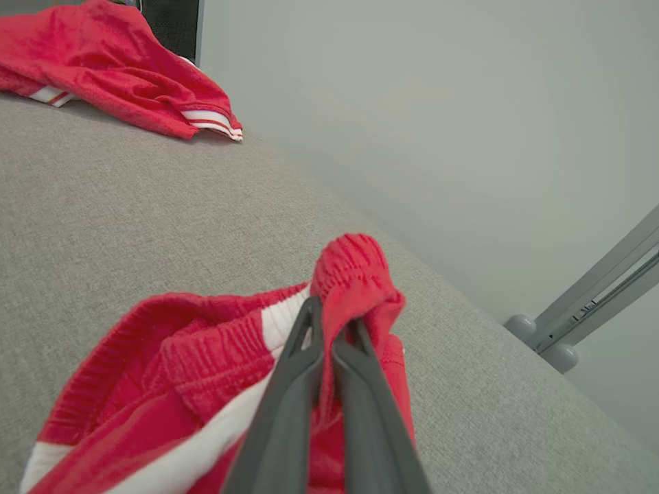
[request] what depth is point (100, 196) at
Give it in m.
[reply] 0.231
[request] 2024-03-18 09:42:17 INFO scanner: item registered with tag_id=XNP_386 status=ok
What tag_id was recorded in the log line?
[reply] The recorded tag_id was XNP_386.
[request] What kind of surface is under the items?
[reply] A flat grey, fabric-like surface
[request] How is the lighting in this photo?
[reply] Soft and fairly even
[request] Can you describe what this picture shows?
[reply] A gripper is pinching a red and white piece of fabric on a grey surface, with another red fabric item lying further back near a pale wall.
